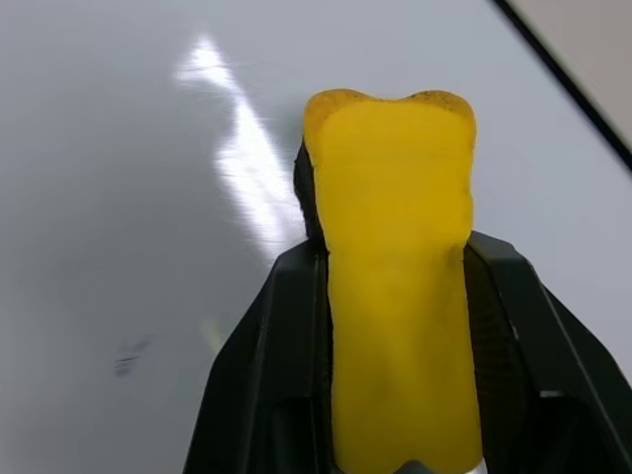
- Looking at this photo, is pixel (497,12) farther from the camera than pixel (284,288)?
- yes
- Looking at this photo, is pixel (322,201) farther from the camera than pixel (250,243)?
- no
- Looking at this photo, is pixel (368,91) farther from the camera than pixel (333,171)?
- yes
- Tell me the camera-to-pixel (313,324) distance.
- about 0.070 metres
